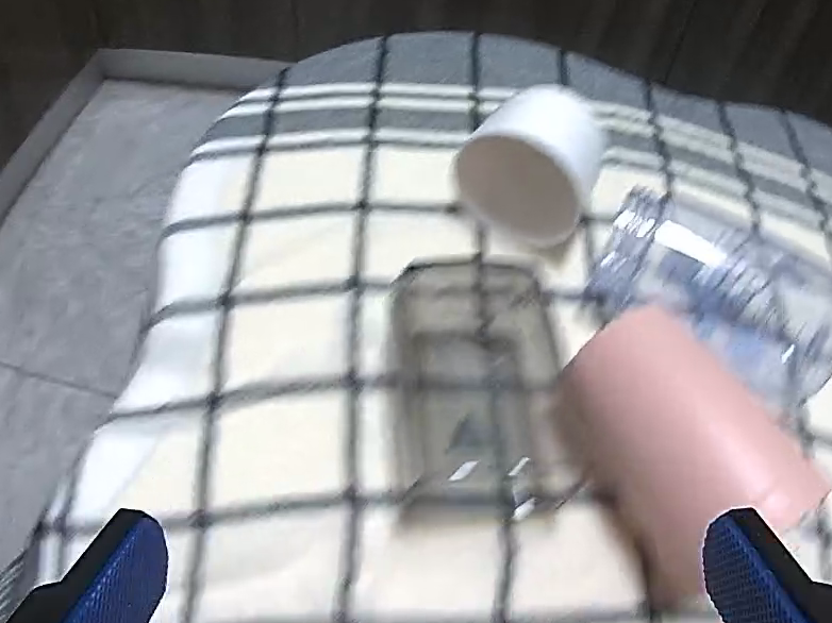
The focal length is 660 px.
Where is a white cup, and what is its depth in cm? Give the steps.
Pixel: (528, 166)
Opposite edges: (477, 130), (590, 191)
Apparent size = √((590 - 477)² + (191 - 130)²) = 128 px
True size ≈ 6.0 cm
Distance from the camera = focal length · true size / apparent size = 660 · 6.0 / 128 = 30.9 cm
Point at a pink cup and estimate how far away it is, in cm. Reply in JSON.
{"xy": [669, 431], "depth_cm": 22.6}
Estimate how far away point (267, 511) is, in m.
0.25
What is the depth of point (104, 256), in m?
0.90
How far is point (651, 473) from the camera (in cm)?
22.8
